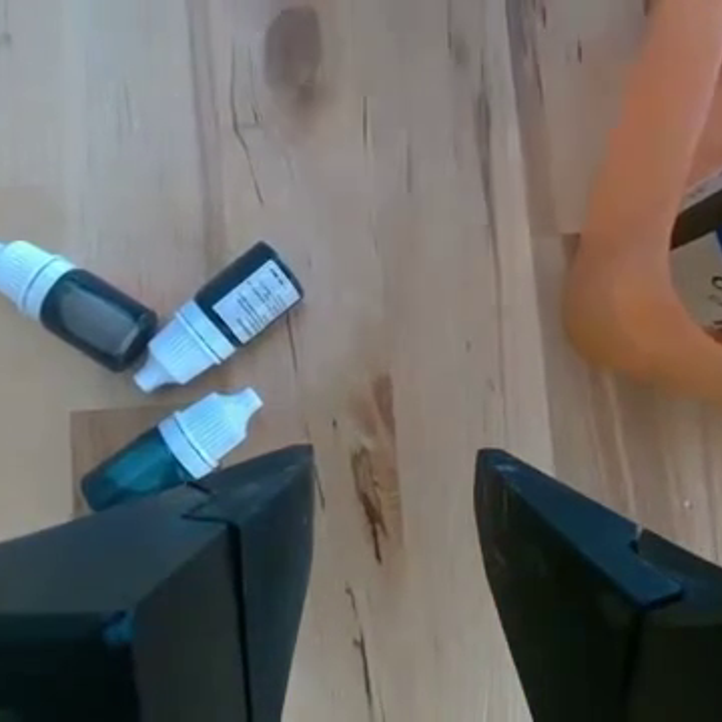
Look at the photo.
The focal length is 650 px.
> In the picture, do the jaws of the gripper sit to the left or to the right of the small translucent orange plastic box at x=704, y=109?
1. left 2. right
1
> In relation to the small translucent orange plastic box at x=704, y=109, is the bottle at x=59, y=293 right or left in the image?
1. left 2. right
1
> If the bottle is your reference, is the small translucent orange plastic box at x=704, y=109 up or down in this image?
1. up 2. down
1
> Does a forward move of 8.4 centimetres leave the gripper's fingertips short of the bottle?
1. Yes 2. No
2
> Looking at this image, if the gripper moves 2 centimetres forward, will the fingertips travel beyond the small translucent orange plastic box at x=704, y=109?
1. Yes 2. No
2
